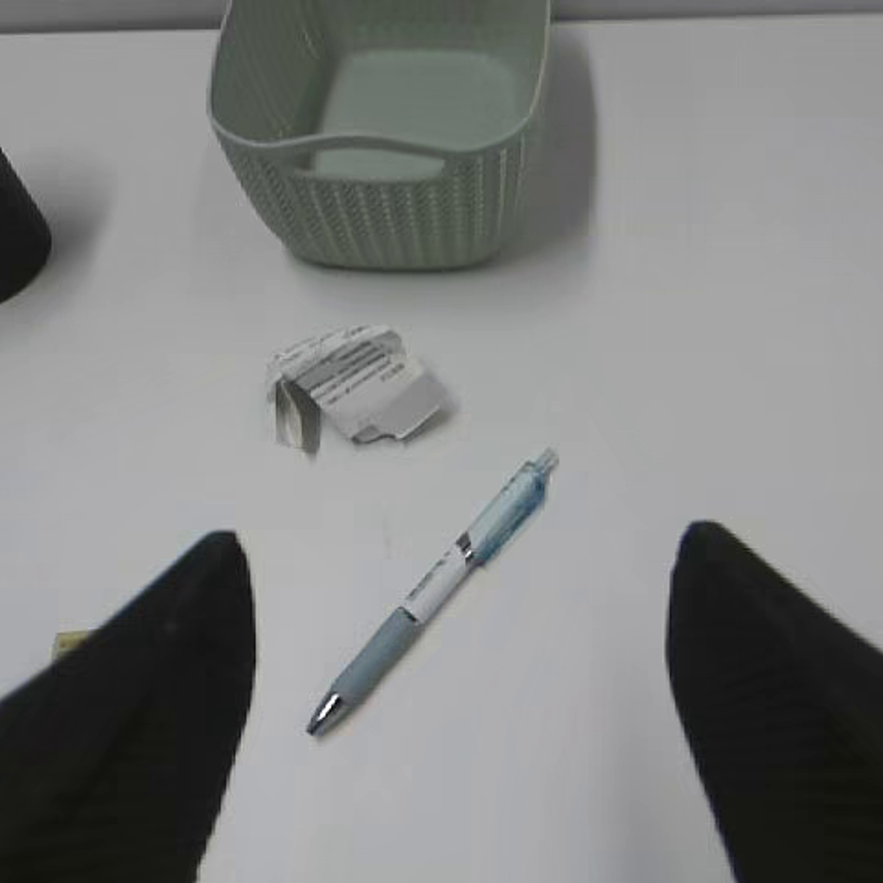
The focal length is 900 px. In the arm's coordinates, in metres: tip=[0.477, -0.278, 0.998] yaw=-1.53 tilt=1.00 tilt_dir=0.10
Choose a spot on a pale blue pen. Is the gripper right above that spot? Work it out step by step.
Pale blue pen: pixel (521, 495)
Going straight down, the gripper lands at: (517, 833)
Offset right in the image ≈ 0.007 m
Offset up in the image ≈ 0.122 m
Image right, in the arm's axes = (cos(yaw), sin(yaw)) = (cos(-1.53), sin(-1.53)) = (0.041, -0.999)
Image up, in the arm's axes = (-sin(yaw), cos(yaw)) = (0.999, 0.041)
Move = offset right × image right + offset up × image up = 0.007 × (0.041, -0.999) + 0.122 × (0.999, 0.041) = (0.122, -0.002) m
Goal = tip + move = (0.477, -0.278) + (0.122, -0.002) = (0.599, -0.280) m
Length of the move = √(0.122² + (-0.002)²) = 0.122 m
Lined up (within 0.02 m)? 0.122 ≥ 0.02, so no
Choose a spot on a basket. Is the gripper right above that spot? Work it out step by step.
Basket: pixel (321, 102)
Going straight down, the gripper lands at: (517, 833)
Offset right in the image ≈ -0.096 m
Offset up in the image ≈ 0.381 m
Image right, in the arm's axes = (cos(yaw), sin(yaw)) = (cos(-1.53), sin(-1.53)) = (0.041, -0.999)
Image up, in the arm's axes = (-sin(yaw), cos(yaw)) = (0.999, 0.041)
Move = offset right × image right + offset up × image up = -0.096 × (0.041, -0.999) + 0.381 × (0.999, 0.041) = (0.377, 0.112) m
Goal = tip + move = (0.477, -0.278) + (0.377, 0.112) = (0.854, -0.166) m
Length of the move = √(0.377² + 0.112²) = 0.393 m
Lined up (within 0.02 m)? 0.393 ≥ 0.02, so no
